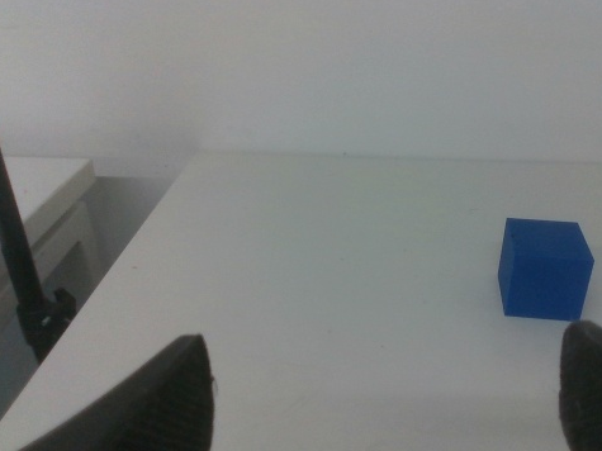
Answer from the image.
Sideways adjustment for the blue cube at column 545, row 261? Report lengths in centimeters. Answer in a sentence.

The lateral offset of the blue cube at column 545, row 261 from the gripper fingertips is 10.6 centimeters right.

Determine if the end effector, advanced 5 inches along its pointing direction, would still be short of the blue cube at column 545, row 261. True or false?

true

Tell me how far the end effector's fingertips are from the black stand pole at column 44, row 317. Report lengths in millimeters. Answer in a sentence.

The distance separating the black stand pole at column 44, row 317 from the fingertips is 390 millimeters.

